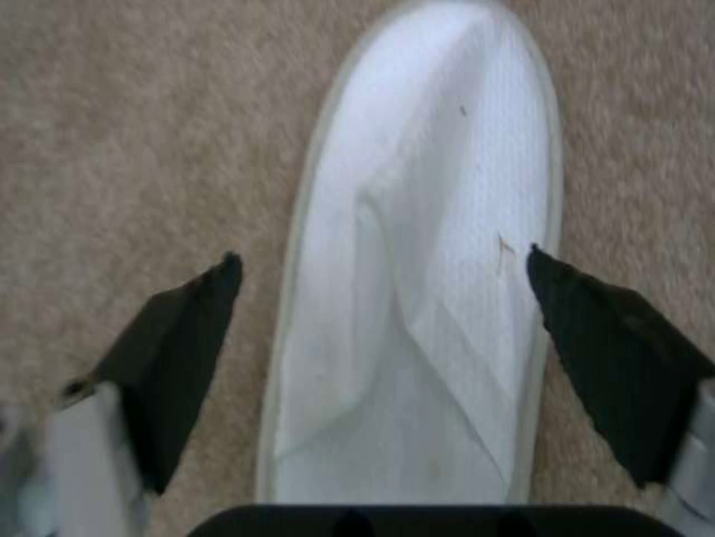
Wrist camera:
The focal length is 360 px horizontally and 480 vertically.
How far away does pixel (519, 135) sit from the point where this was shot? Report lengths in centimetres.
Somewhere near 14.7 cm.
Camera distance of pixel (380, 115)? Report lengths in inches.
About 5.9 in from the camera.
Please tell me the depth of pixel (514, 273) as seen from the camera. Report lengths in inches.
Depth: 5.3 in.
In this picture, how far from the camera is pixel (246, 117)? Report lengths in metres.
I'd say 0.195 m.
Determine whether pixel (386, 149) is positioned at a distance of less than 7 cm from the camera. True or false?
false
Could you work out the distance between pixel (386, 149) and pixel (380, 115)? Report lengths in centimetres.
Around 1.4 cm, point to point.
